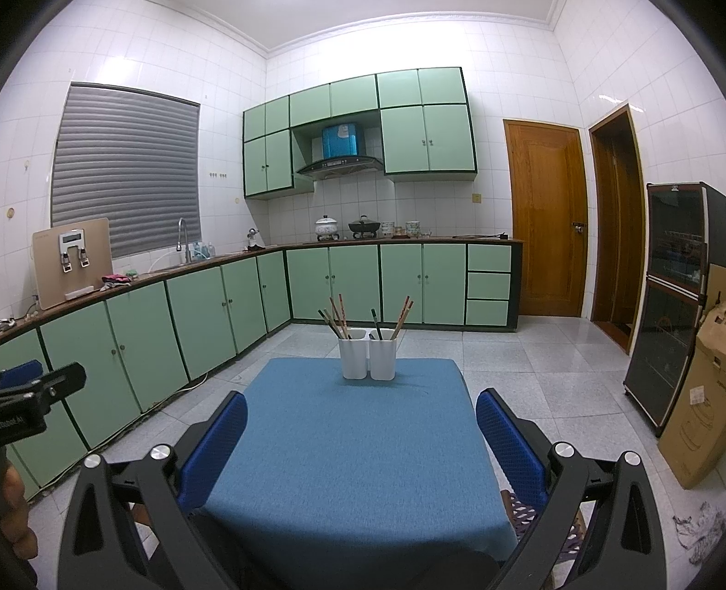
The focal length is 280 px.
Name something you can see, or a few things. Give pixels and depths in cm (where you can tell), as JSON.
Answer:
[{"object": "dark glass cabinet", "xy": [674, 296]}, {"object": "cardboard box", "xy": [701, 388]}, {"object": "table", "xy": [352, 438], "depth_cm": 51.0}]

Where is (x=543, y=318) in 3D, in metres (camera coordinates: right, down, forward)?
(1.863, 0.216, 2.471)

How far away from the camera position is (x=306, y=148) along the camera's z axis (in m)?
2.765

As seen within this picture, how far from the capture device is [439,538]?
0.274 m

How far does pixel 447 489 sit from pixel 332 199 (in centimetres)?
296.9

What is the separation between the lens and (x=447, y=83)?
189.4 cm

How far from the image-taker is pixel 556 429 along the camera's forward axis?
1010 millimetres

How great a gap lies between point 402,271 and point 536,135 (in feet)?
6.712

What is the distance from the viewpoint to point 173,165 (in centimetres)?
183.8

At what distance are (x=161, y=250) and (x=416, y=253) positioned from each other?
2114mm

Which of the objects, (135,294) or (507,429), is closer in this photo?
(507,429)

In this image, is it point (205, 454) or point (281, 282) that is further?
point (281, 282)

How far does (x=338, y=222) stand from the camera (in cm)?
300.7

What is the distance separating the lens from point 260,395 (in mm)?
675

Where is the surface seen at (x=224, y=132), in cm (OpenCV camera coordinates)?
(-144.0, -173.4, 235.2)

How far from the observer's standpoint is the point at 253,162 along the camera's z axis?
2649mm

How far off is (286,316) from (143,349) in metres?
1.581
